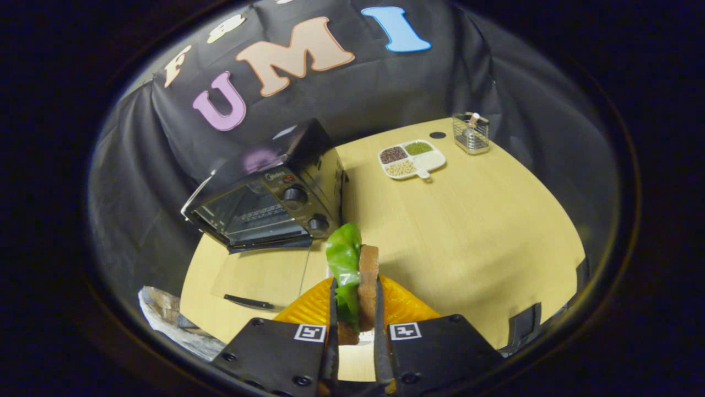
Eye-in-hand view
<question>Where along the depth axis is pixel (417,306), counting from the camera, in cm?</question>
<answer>about 9 cm</answer>
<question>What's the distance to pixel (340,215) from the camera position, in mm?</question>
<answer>about 329 mm</answer>
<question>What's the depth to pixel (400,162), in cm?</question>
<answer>about 40 cm</answer>
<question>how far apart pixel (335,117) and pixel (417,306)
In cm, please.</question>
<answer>about 66 cm</answer>
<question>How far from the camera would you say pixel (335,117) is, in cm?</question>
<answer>about 58 cm</answer>
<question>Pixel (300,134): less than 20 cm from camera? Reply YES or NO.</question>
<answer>NO</answer>
